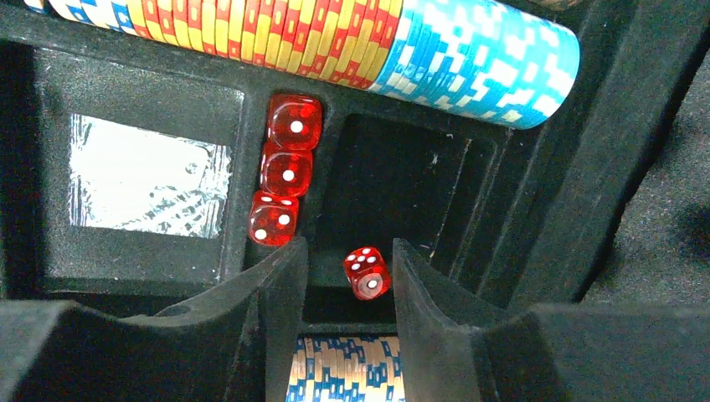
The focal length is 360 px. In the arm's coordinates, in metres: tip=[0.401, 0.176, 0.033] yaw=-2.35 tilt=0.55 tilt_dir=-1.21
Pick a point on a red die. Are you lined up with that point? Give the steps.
Red die: pixel (275, 209)
Where the gripper would land: (339, 226)
Gap right in the image ≈ -0.028 m
Gap up in the image ≈ 0.017 m
Image right, in the arm's axes = (cos(yaw), sin(yaw)) = (cos(-2.35), sin(-2.35)) = (-0.703, -0.711)
Image up, in the arm's axes = (-sin(yaw), cos(yaw)) = (0.711, -0.703)
Move = gap right × image right + gap up × image up = -0.028 × (-0.703, -0.711) + 0.017 × (0.711, -0.703) = (0.032, 0.008) m
New position = tip + move = (0.401, 0.176) + (0.032, 0.008) = (0.433, 0.184) m
Length of the move = √(0.032² + 0.008²) = 0.033 m
Lined up (within 0.02 m)? 0.033 ≥ 0.02, so no
